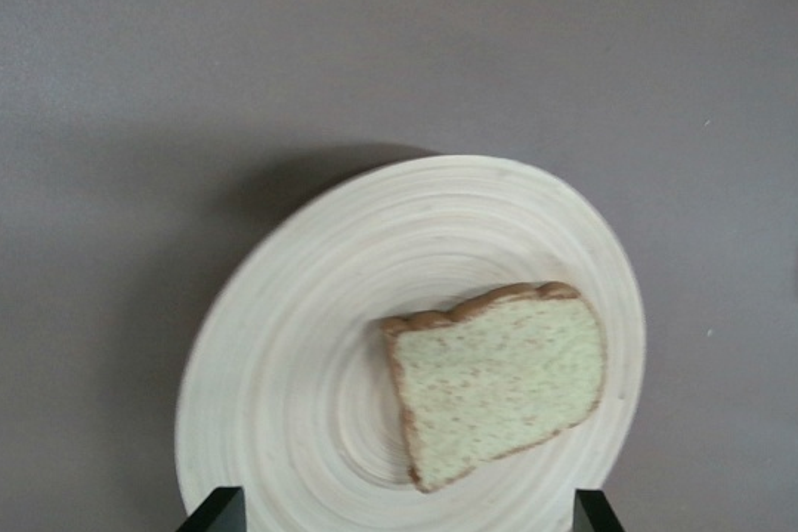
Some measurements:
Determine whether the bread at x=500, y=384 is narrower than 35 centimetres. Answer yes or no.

Yes

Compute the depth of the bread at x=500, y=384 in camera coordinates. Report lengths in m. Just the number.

0.37

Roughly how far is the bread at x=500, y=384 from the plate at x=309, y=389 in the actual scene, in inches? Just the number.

5

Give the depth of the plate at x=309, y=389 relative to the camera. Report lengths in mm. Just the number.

329

